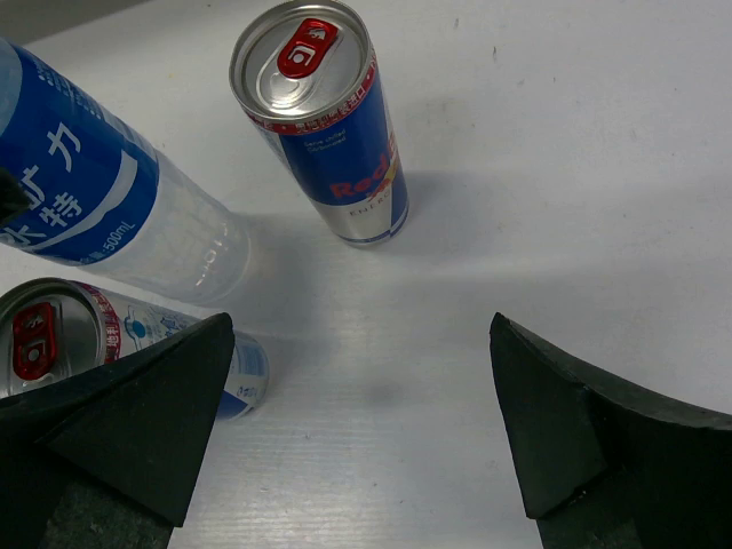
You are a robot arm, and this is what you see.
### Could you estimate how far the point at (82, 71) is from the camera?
Around 35.9 centimetres.

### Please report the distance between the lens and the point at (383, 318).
Around 26.3 centimetres.

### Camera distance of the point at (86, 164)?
Around 15.9 centimetres.

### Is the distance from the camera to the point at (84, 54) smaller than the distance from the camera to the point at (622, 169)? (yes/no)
No.

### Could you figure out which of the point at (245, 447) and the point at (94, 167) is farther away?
The point at (245, 447).

